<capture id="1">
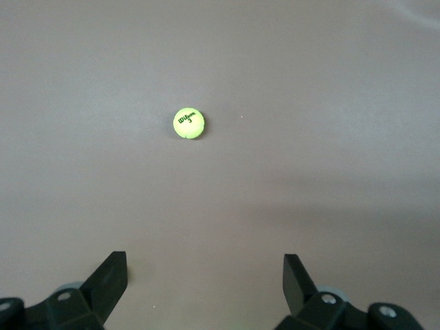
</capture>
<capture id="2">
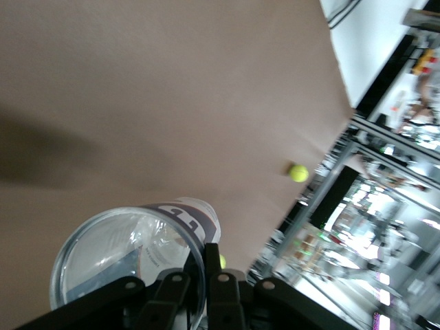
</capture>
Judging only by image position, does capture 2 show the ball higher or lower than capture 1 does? Lower
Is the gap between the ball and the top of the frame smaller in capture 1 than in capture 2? Yes
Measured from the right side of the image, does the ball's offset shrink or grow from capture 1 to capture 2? Shrink
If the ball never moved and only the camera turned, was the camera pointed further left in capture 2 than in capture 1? Yes
